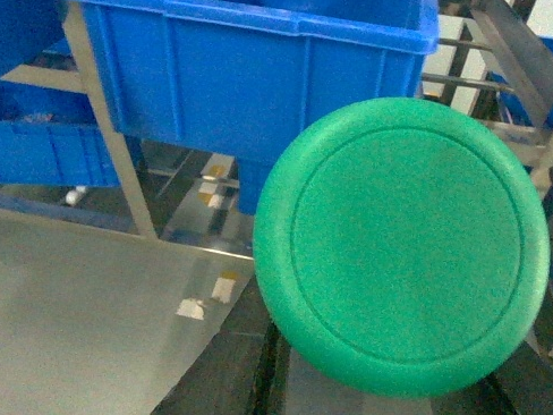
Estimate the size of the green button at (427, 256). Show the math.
Real size ≈ 4.1 cm
Endpoints: (260, 200), (542, 295)
Apparent size = √((542 - 260)² + (295 - 200)²) = 298 px
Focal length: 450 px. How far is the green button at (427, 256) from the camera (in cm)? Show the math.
Depth = focal length · real size / apparent size = 450 · 4.1 / 298 = 6.2 cm
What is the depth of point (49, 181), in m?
1.003
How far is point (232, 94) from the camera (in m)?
0.439
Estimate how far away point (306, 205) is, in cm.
6.3
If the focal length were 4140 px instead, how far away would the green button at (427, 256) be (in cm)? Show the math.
Depth = focal length · real size / apparent size = 4140 · 4.1 / 298 = 57.0 cm
